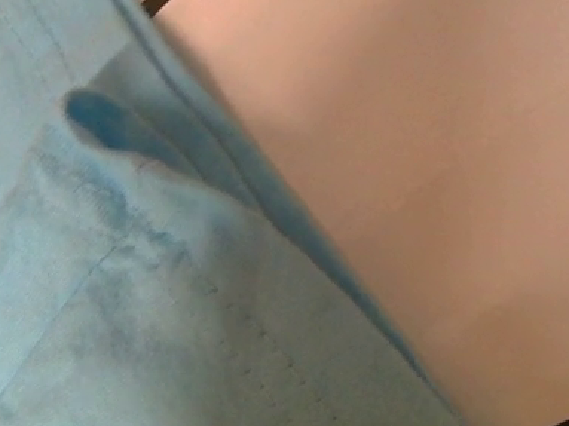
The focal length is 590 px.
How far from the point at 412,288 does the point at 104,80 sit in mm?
73

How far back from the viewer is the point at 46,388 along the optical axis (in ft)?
0.390

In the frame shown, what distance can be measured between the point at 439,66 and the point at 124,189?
0.059 meters

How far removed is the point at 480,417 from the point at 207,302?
0.049 m

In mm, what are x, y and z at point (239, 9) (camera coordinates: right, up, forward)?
(-8, 36, 108)

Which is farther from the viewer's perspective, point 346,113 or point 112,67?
point 112,67

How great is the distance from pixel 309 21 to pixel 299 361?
2.25 inches

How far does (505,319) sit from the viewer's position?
0.282 feet

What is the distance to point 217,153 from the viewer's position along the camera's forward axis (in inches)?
4.16

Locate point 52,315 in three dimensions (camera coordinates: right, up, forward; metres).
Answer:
(-0.048, -0.021, 0.119)

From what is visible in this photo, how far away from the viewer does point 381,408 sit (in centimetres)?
9.1

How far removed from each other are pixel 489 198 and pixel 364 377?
34mm

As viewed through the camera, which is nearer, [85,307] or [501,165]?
[501,165]

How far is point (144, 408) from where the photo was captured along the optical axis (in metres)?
0.108

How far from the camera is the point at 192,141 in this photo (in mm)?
108

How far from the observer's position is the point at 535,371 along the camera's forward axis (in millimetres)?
84

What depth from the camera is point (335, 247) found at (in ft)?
0.321

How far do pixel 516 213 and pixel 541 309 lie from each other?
0.57 inches

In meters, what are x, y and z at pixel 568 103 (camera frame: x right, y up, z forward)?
(0.040, 0.015, 0.085)

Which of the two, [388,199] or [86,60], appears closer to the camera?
[388,199]

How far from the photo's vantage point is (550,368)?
0.083 m
